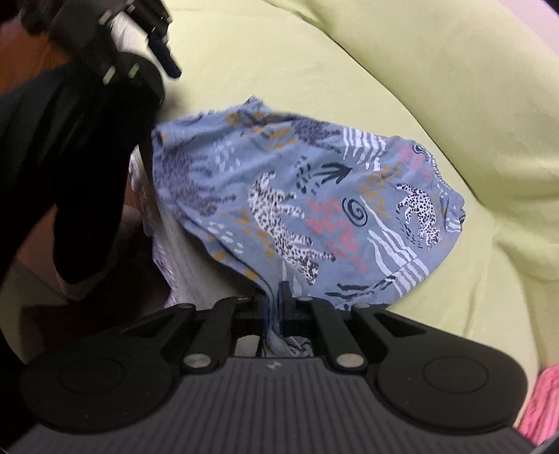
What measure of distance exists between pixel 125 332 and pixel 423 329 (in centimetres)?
9.2

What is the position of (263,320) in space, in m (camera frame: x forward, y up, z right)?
(0.095, -0.036, -0.004)

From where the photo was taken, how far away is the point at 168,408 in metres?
0.040

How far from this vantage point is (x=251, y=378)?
0.170 feet

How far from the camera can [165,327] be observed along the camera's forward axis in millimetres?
71

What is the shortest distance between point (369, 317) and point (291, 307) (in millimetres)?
34

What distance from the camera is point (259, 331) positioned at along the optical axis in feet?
0.313

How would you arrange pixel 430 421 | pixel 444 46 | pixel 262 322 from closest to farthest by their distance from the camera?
1. pixel 430 421
2. pixel 262 322
3. pixel 444 46

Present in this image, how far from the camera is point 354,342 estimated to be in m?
0.066

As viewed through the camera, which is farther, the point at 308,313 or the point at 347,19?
the point at 347,19

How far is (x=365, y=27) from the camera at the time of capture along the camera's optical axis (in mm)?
523

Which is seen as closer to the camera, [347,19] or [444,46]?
[444,46]

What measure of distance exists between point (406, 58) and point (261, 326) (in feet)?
2.233

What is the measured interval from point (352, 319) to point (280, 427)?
55 millimetres

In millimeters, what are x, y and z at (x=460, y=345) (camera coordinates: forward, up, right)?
(53, -33, 52)

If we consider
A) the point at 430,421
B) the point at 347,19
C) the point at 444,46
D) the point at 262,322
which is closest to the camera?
the point at 430,421

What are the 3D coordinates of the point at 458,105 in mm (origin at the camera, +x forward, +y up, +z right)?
(447, 277, 425)

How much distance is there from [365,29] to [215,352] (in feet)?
2.538

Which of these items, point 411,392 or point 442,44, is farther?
point 442,44

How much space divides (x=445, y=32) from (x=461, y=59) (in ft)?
0.244

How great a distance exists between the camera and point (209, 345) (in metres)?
0.064

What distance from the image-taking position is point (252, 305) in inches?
4.10

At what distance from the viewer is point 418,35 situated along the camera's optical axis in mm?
431
